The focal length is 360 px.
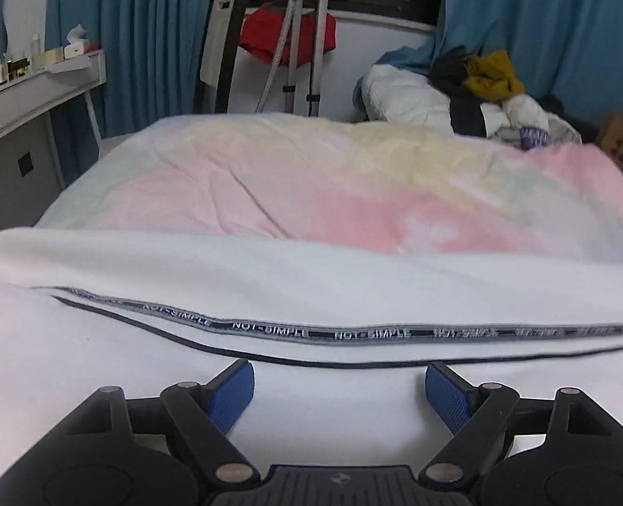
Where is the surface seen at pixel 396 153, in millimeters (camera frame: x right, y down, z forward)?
(122, -147, 506)

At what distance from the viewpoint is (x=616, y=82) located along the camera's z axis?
1313mm

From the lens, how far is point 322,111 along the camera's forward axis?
5.349 feet

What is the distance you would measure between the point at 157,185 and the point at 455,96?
1.127 meters

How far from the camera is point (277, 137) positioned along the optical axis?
1.563ft

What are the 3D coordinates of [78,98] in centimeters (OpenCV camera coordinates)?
(-120.6, -81.3, 145.4)

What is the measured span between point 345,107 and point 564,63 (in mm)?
1166

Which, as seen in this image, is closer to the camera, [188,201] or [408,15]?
[188,201]

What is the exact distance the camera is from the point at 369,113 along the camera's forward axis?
48.13 inches

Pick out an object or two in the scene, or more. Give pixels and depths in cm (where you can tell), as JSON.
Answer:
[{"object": "white garment", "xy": [288, 284]}, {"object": "dark lettered zipper tape", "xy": [370, 333]}, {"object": "white desk", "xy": [24, 107]}, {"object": "rack", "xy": [294, 41]}, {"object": "pastel bedspread", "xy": [361, 179], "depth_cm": 42.3}]

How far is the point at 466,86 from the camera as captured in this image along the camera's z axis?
112.5 cm

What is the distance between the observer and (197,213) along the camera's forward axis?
34.0 cm

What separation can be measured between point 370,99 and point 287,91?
46.4 centimetres

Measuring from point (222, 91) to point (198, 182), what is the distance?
0.864 m

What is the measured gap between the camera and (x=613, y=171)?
0.506 m

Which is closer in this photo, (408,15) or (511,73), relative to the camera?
(511,73)

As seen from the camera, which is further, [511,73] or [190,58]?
[190,58]

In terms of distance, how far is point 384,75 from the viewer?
121.6cm
